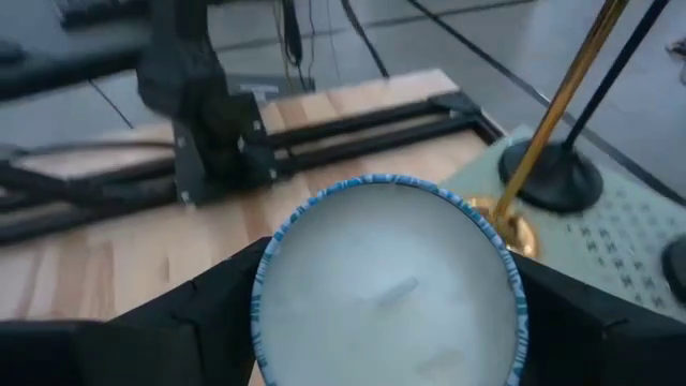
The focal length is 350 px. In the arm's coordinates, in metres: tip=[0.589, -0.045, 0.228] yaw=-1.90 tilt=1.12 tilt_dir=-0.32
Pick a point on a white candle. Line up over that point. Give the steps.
White candle: pixel (388, 284)
Where the gripper would land: (376, 252)
Gap right in the picture ~ 0.001 m
Gap up in the picture ~ -0.021 m
Picture right, in the arm's axes = (cos(yaw), sin(yaw)) = (cos(-1.90), sin(-1.90)) = (-0.323, -0.946)
Picture up, in the arm's axes = (-sin(yaw), cos(yaw)) = (0.946, -0.323)
Move = gap right * picture right + gap up * picture up = 0.001 * (-0.323, -0.946) + (-0.021) * (0.946, -0.323) = (-0.020, 0.006) m
Goal = tip + move = (0.589, -0.045) + (-0.020, 0.006) = (0.569, -0.039) m
Length of the move = sqrt((-0.020)**2 + 0.006**2) = 0.021 m
Lined up already (within 0.02 m)? 0.021 >= 0.02, so no
